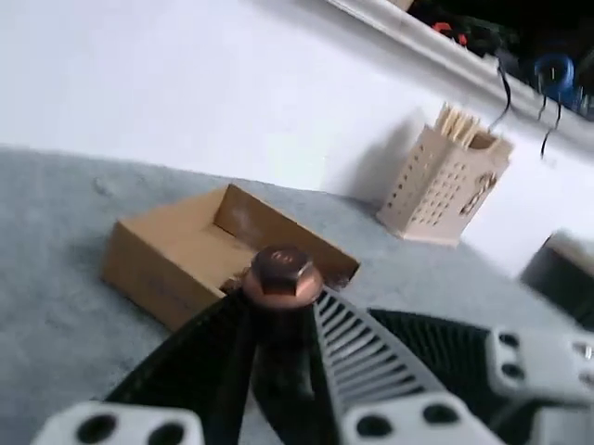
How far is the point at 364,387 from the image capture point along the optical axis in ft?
0.272

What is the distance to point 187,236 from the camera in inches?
15.12

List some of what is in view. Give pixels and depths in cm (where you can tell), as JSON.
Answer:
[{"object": "beige perforated holder", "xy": [445, 185], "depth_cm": 59.3}, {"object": "box", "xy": [176, 255]}]

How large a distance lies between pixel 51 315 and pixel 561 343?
0.267 meters

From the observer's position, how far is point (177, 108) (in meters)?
0.470

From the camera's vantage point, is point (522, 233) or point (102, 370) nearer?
point (102, 370)

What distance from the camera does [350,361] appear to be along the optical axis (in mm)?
91

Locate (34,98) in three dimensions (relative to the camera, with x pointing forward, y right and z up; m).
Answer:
(0.399, -0.250, 0.118)

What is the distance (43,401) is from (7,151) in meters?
0.261

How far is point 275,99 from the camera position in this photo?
520 millimetres

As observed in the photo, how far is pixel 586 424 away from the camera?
0.095 meters

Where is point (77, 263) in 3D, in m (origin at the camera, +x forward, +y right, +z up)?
(0.303, -0.159, -0.030)

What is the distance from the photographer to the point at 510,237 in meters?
0.959

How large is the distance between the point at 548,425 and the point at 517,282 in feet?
2.096

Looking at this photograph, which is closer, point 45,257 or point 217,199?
point 45,257

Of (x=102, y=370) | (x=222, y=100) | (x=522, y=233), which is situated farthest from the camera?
(x=522, y=233)

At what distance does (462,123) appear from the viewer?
2.015 feet

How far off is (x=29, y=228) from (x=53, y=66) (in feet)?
0.565
